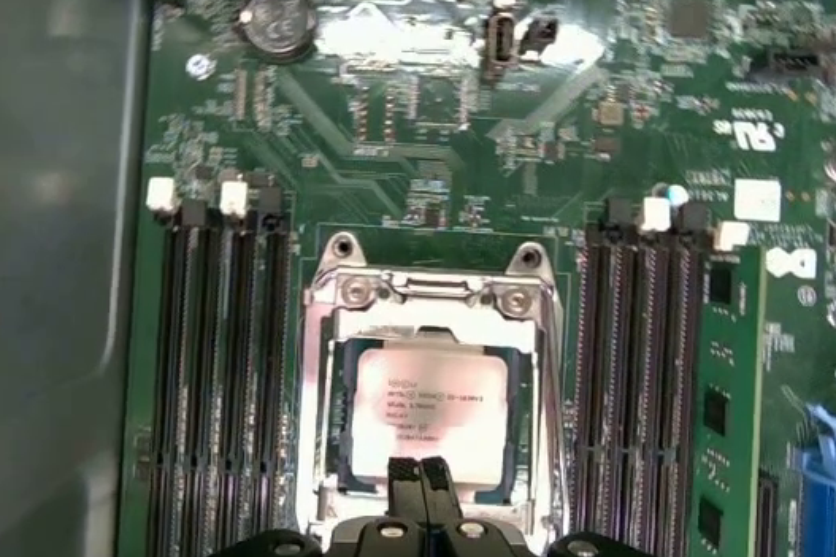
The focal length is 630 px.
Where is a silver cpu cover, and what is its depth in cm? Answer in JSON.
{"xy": [433, 392], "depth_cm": 17.8}
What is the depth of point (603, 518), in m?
0.182
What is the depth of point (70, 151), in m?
0.156
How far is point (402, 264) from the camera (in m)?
0.187
